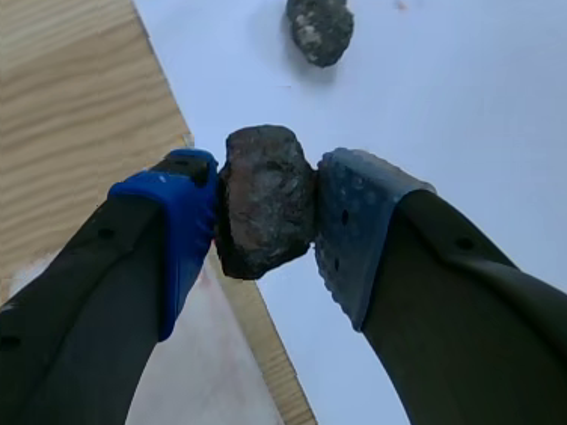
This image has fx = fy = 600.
Input: Find the distance between the rough brown-grey mineral located at 266,207 and the white paper sheet located at 507,71. (in inches)
Output: 5 inches
Input: How far off is the white paper sheet located at 507,71 from whoever took this picture? (in inches)
Output: 8 inches
